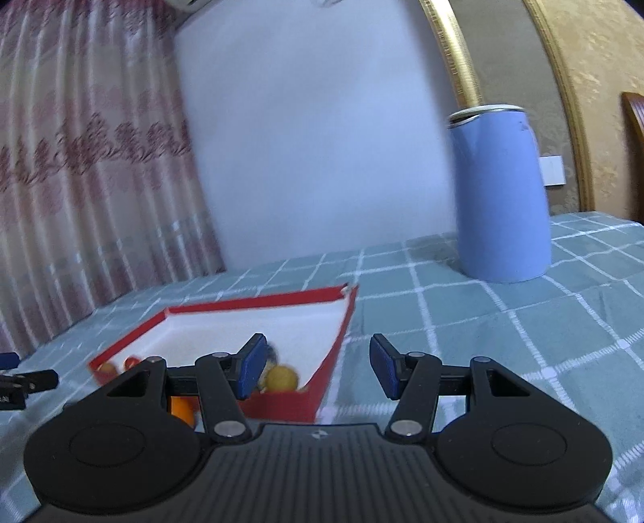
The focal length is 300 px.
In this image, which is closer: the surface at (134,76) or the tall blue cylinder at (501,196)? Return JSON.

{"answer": "tall blue cylinder at (501,196)"}

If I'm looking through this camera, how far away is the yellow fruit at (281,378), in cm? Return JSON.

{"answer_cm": 23.3}

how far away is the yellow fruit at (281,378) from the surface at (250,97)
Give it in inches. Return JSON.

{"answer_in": 49.0}

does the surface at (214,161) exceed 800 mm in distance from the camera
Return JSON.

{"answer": true}

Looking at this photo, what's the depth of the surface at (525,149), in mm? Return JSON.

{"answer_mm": 290}

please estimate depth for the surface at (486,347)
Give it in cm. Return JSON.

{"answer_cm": 23.1}

